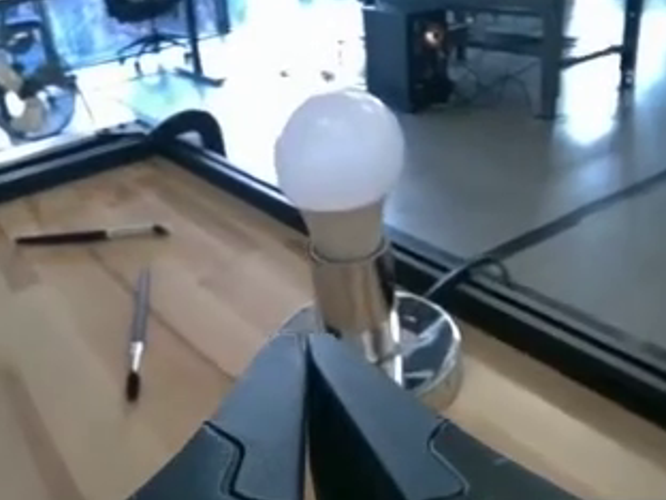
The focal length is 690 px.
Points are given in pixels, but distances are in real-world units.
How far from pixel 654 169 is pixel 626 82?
1.06 m

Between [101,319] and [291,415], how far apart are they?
1.299 ft

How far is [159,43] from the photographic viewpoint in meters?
4.47

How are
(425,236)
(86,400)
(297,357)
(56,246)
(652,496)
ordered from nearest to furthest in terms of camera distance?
(297,357) → (652,496) → (86,400) → (56,246) → (425,236)

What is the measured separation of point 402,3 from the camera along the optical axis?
3529 mm

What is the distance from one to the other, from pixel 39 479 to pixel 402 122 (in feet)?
10.59

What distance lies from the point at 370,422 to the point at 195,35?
4659mm

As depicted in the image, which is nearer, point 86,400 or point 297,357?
point 297,357

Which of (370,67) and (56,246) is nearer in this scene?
(56,246)

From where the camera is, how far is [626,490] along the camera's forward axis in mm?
296

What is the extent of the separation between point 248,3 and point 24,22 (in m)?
1.58

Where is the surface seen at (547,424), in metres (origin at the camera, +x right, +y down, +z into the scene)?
(0.097, 0.080, 0.332)

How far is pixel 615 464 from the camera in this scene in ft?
1.01

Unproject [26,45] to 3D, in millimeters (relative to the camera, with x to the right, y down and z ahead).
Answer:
(-1712, -1142, 3697)

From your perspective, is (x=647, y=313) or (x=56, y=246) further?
(x=647, y=313)

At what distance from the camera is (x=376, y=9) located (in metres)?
3.54

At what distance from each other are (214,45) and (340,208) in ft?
15.82

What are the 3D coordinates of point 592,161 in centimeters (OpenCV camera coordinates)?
(98.5, -34.2, 281.0)

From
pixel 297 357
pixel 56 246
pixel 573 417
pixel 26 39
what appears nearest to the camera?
pixel 297 357

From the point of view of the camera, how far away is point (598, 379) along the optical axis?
0.35m

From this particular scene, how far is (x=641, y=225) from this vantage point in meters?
2.32

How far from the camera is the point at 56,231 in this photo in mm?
575

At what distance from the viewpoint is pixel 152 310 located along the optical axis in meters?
0.45
